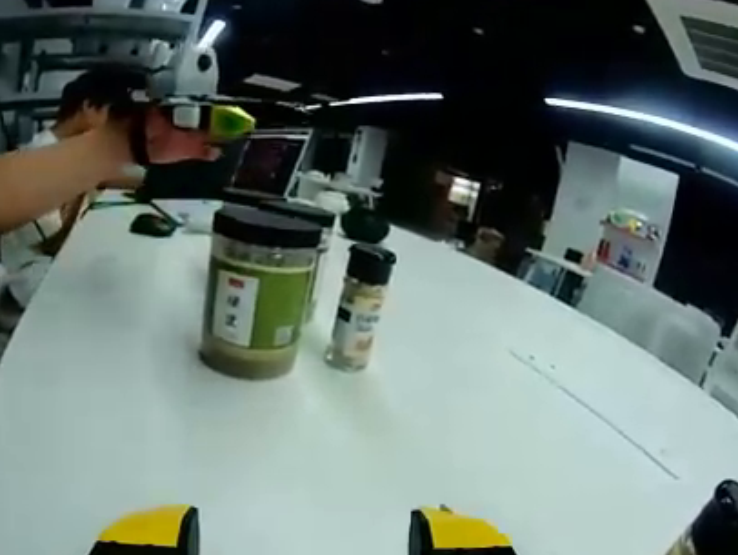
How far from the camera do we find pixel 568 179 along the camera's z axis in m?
4.927

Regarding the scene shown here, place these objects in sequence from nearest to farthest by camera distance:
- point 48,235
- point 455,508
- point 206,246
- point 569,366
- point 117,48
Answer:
1. point 455,508
2. point 569,366
3. point 206,246
4. point 48,235
5. point 117,48

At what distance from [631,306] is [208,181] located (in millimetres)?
1331

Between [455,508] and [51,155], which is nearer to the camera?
[455,508]

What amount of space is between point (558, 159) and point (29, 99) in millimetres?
5967

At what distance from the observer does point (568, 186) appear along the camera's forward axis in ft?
16.140

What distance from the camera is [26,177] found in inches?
10.80

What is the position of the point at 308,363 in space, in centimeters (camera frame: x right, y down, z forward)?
(-5.4, 7.7, 33.4)

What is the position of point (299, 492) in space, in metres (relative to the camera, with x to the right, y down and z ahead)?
(-0.036, 0.119, 0.187)

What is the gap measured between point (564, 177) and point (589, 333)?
16.801 feet

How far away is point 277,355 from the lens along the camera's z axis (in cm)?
28.4

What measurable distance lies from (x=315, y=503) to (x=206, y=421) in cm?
9.3

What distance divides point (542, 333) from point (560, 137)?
539.8 cm

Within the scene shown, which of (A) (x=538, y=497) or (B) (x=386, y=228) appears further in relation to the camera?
(B) (x=386, y=228)

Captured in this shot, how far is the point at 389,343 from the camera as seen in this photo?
1.393ft

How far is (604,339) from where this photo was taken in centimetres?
75.3

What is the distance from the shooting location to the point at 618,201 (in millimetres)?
3553

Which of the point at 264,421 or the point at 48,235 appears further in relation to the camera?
the point at 48,235

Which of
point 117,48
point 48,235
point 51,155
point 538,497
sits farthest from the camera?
point 117,48

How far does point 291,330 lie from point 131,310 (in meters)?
0.188

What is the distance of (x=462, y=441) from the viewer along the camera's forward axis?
276 millimetres

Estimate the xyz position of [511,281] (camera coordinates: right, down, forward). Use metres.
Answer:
(0.422, 0.001, 1.078)

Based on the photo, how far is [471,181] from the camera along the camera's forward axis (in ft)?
17.727
